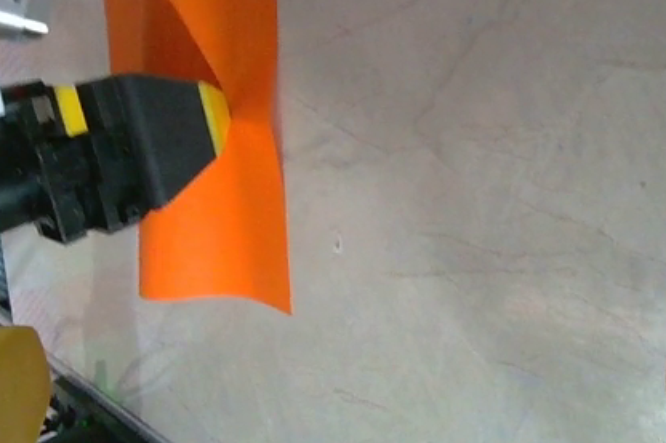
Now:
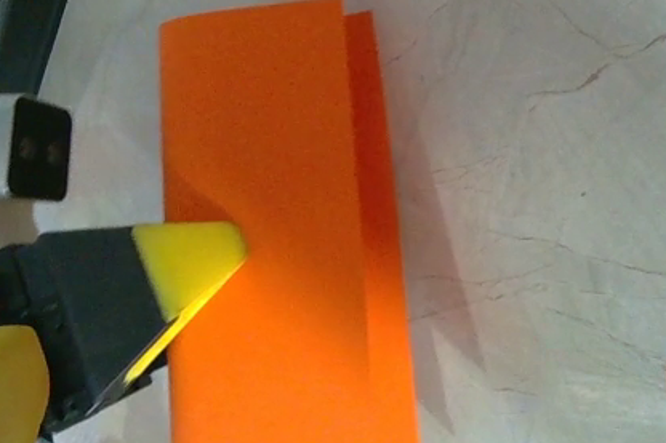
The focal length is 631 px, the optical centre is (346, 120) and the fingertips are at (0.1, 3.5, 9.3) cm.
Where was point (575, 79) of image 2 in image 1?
[662, 54]
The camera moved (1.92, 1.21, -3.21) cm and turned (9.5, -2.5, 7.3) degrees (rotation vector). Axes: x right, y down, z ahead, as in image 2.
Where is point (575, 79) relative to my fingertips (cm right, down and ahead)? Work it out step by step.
Match in image 1: (662, 54)
Lens distortion: small
Corrected for the turn = (662, 54) rotated by (-9.5, 2.5, -7.3) degrees = (690, 116)
Shift in x = 690 - 575 = 115 px
Pixels from centre = 690 - 346 = 344 px
Depth = (focal length * move right - pixels from centre * move ahead) / shift = (631 * 1.92 - 344 * (-3.21)) / 115 = (1211.52 - (-1104.24)) / 115 = 2315.76 / 115 = 20.1 cm
Right of the camera = (x - centre x) * depth / focal length = (575 - 346) * 20.1 / 631 = 7.3 cm
Down from the camera = (y - centre y) * depth / focal length = (79 - 120) * 20.1 / 631 = -1.3 cm
Offset = (right, down, depth) - fingertips = (7.3, -1.3, 20.1) - (0.1, 3.5, 9.3) = (7.2, -4.8, 10.8) cm
Would closing now pinch that exact spot? no
